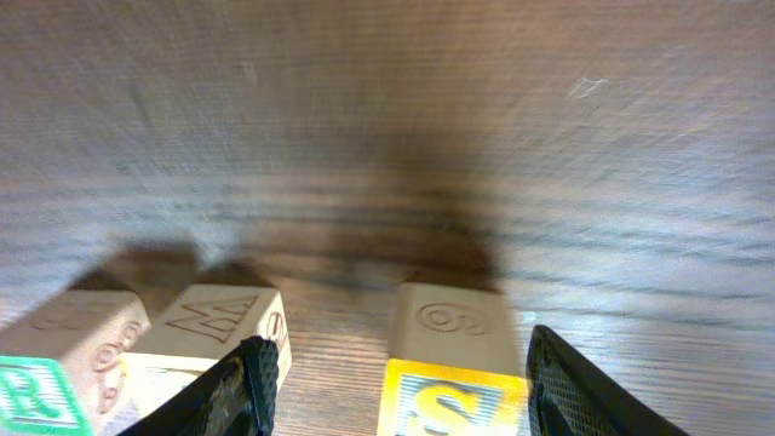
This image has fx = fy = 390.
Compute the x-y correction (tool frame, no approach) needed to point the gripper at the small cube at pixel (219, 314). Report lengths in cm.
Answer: 4.6 left and 0.0 up
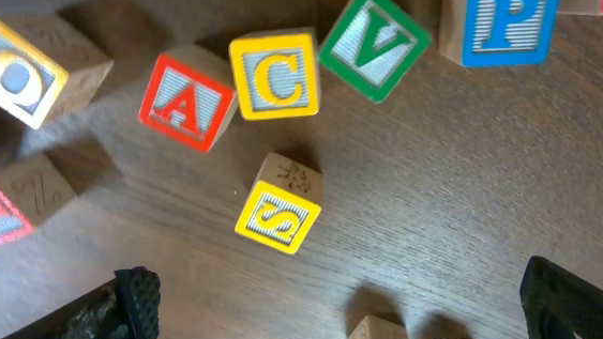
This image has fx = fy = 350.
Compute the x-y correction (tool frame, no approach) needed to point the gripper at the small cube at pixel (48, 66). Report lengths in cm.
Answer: 10.3 left and 4.8 up
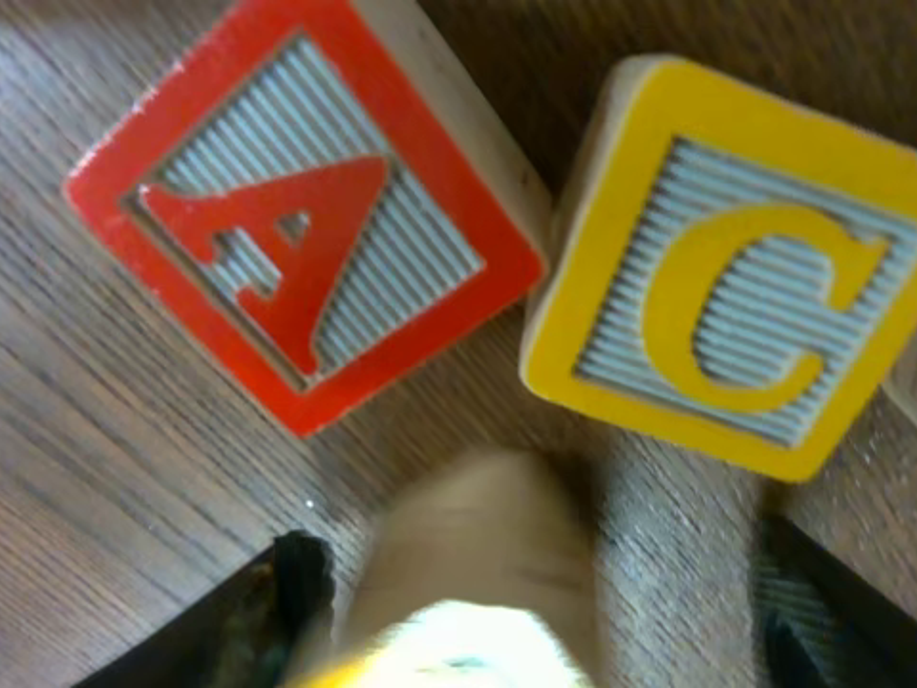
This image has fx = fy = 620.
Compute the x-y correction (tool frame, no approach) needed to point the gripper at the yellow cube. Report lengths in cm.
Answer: 2.1 right and 5.8 up
